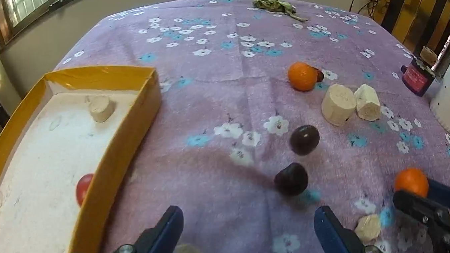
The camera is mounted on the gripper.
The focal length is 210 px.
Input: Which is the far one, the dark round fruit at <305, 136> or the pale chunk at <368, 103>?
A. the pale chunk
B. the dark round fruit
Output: A.
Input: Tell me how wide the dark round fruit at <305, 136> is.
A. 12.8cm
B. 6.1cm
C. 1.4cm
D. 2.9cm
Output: D.
